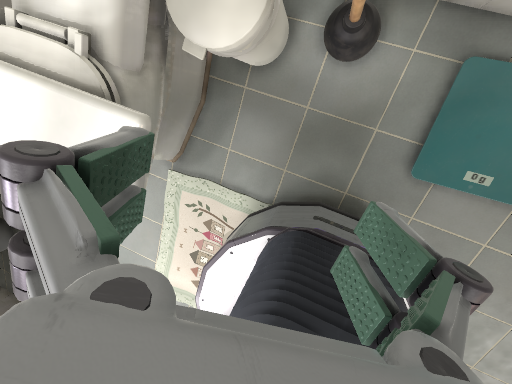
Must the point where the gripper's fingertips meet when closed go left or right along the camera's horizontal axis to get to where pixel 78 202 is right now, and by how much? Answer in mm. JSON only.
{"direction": "left", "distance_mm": 38}

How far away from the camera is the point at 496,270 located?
2.239 ft

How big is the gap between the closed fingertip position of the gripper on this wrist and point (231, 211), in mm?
747

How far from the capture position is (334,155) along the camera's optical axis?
71.6cm

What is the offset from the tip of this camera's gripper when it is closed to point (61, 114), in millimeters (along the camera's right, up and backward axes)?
(-322, 139, -270)

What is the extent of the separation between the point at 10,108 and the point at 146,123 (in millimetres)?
276

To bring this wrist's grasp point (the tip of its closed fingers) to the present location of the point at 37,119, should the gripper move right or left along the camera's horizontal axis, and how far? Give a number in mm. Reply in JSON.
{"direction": "left", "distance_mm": 379}

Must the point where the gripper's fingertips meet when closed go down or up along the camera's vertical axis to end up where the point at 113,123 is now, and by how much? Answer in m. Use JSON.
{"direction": "up", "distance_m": 0.117}

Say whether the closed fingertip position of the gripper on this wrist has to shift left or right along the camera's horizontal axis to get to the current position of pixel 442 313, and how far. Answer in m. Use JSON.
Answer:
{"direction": "right", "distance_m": 0.047}

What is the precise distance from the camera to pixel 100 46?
42.5 cm

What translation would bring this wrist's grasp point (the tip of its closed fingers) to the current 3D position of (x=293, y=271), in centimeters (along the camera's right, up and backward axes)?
(6.2, -11.8, -25.8)

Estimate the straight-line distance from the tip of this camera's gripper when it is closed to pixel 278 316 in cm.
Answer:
22.7

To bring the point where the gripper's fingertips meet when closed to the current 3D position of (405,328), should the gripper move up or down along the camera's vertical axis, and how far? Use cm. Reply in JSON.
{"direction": "down", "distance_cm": 2.5}

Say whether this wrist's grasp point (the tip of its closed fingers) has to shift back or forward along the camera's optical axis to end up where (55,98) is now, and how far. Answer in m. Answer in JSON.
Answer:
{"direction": "forward", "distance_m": 0.263}

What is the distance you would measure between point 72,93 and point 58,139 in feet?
0.293

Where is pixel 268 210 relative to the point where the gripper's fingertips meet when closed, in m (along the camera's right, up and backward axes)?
(0.039, -0.046, -0.596)

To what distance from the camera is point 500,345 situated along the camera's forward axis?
741 millimetres

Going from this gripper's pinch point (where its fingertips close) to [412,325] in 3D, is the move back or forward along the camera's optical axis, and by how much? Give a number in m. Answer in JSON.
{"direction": "back", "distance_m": 0.070}

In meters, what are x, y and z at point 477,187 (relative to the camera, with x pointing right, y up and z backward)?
(0.569, 0.012, -0.616)

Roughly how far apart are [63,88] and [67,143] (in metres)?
0.089
